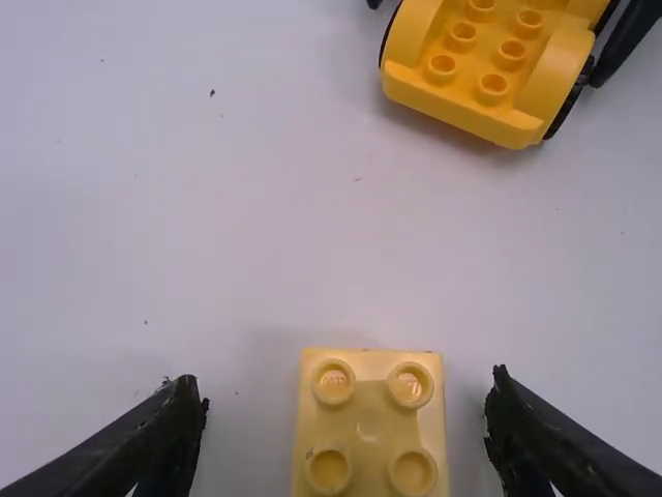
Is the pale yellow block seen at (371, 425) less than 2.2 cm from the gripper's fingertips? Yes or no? yes
